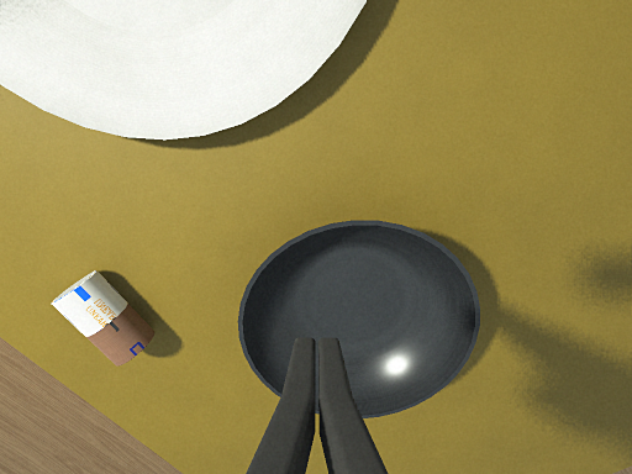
> How far from the tips of my gripper is the bowl at (367, 304)?
17.0 cm.
> What forward distance along the gripper's axis separates the fingertips from the battery?
12.5 cm.
> I'm trying to aim at the point at (630, 90) — tell me the sideways and up/down shift.
18.2 cm right, then 6.9 cm up.
> Across and up/down, how far is the point at (245, 406) from where the TCP is pointing?
6.1 cm left, then 18.2 cm down.
> What side-to-side motion aligns the claw with the battery?
14.1 cm left.
> Tell me whether the point at (215, 448) is left or right of the end effector.
Left.
> How much should the hand move up or down, in its own frame, to line up with the point at (215, 448)?
23.4 cm down.
